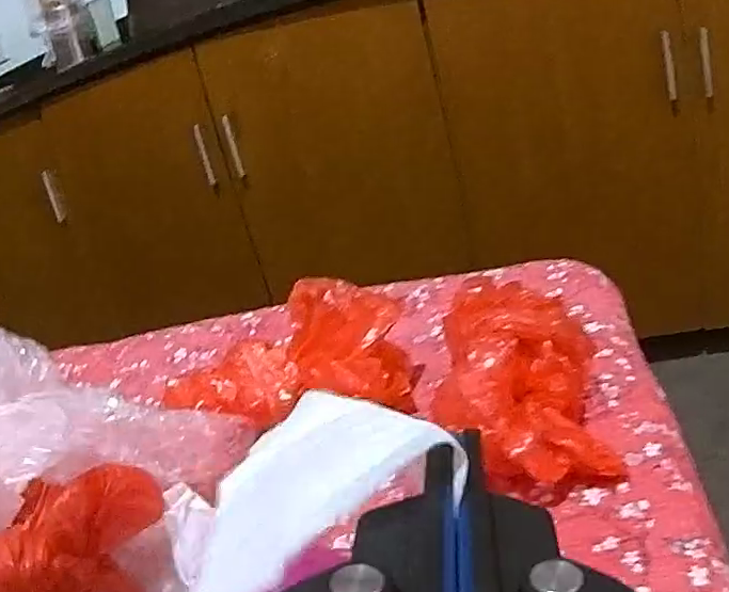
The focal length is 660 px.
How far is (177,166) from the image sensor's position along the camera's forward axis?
1.120 meters

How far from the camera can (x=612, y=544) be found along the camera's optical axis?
0.799ft

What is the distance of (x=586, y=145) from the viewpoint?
0.950m

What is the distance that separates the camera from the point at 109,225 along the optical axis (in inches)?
47.67

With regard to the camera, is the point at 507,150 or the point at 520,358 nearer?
the point at 520,358

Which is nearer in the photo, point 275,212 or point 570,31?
point 570,31

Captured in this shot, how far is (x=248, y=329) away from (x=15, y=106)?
3.140 feet

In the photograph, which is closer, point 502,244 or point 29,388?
point 29,388

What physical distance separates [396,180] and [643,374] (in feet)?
2.443

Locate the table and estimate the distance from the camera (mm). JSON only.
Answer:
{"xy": [656, 534], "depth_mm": 240}

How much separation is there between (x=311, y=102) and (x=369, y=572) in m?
1.000

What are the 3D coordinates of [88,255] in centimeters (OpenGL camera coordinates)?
(-56.8, 8.0, -125.7)

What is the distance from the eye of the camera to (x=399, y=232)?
108.8cm

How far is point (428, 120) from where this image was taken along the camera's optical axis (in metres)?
0.988

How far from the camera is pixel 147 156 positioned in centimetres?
112.4

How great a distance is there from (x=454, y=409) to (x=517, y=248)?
2.661 ft

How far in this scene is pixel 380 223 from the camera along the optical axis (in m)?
1.086

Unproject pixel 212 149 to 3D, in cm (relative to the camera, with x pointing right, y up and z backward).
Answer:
(-26.4, 24.8, -108.9)
